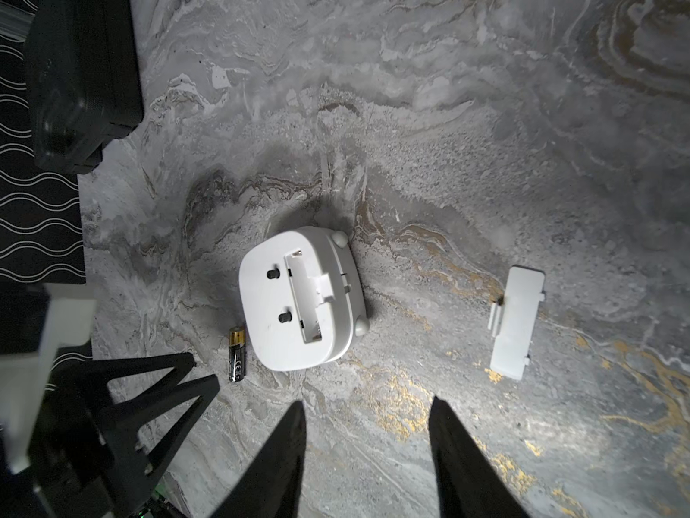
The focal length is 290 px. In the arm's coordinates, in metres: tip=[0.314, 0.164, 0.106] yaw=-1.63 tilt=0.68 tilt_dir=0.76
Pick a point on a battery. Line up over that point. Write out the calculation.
Battery: pixel (238, 331)
Spot straight below the gripper: (454, 339)
Offset right in the picture ≈ -0.215 m
Offset up in the picture ≈ -0.026 m, after correcting for the viewing angle (in raw pixels, the point is above the landing spot)
Picture right, in the arm's axes = (cos(yaw), sin(yaw)) = (cos(-1.63), sin(-1.63)) = (-0.059, -0.998)
Picture up, in the arm's axes = (-sin(yaw), cos(yaw)) = (0.998, -0.059)
Move = offset right × picture right + offset up × picture up = -0.215 × (-0.059, -0.998) + (-0.026) × (0.998, -0.059) = (-0.013, 0.216) m
Goal = tip + move = (0.314, 0.164) + (-0.013, 0.216) = (0.301, 0.380) m
Length of the move = √((-0.013)² + 0.216²) = 0.216 m
Lined up already (within 0.02 m)? 0.216 ≥ 0.02, so no
